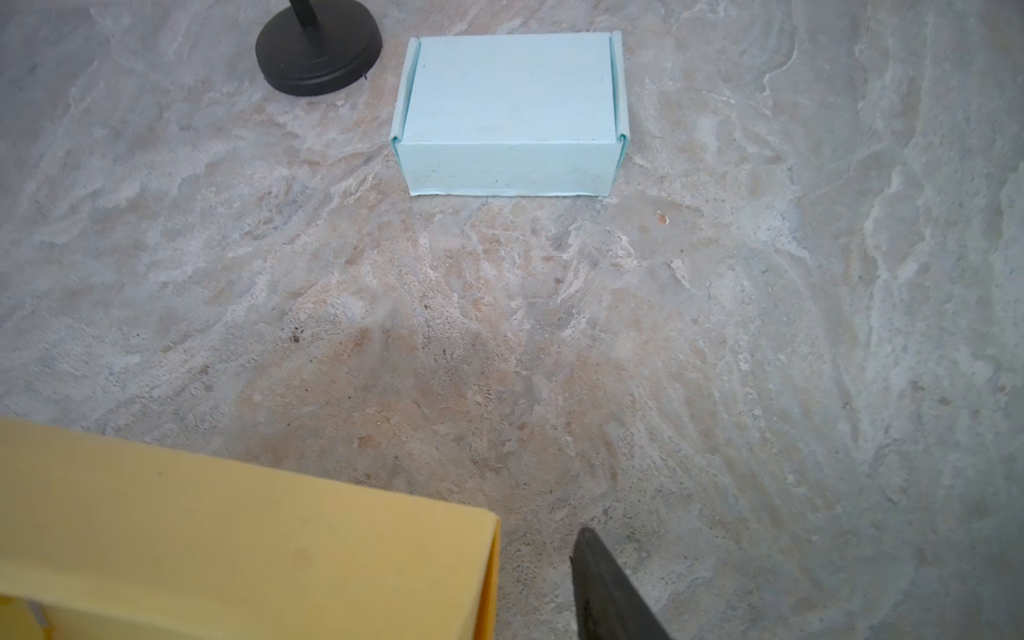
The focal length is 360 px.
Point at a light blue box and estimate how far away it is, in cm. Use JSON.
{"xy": [510, 121], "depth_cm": 24.0}
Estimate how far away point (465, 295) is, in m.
0.243
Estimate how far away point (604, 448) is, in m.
0.203
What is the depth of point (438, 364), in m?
0.227
